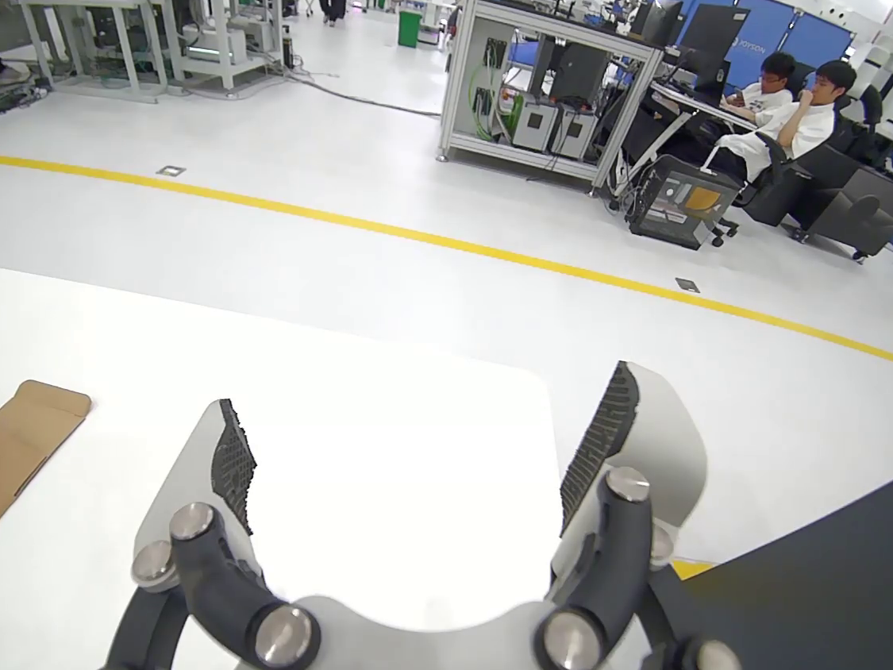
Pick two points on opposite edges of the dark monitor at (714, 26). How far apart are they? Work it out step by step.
True size ≈ 23.2 cm
Opposite edges: (702, 51), (724, 7)
Size in pixels = √((724 - 702)² + (51 - 7)²) = 49 px
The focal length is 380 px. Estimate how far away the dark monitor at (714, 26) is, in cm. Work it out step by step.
Distance from the camera = focal length × true size / size in pixels = 380 × 23.2 / 49 = 179.9 cm
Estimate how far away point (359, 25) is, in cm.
550.6
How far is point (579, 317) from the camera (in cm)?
167.6
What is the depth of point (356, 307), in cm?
149.7
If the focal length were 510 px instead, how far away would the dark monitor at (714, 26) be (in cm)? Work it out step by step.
Distance from the camera = focal length × true size / size in pixels = 510 × 23.2 / 49 = 241.5 cm
